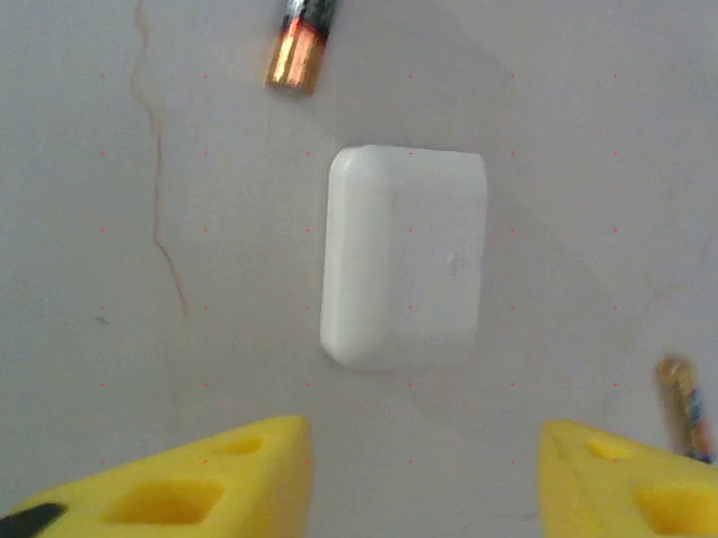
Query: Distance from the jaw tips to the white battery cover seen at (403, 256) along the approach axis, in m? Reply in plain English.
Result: Ignoring sideways offset, the white battery cover seen at (403, 256) is ahead of the fingertips along the gripper's pointing direction by 0.061 m.
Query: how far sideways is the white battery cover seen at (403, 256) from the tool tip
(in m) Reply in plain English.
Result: Taken left-right from the claw, the white battery cover seen at (403, 256) is located 0.006 m left.
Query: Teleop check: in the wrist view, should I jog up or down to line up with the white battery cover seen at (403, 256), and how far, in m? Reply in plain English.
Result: In the tool frame, the up-or-down offset from the tool line to the white battery cover seen at (403, 256) is 0.001 m up.
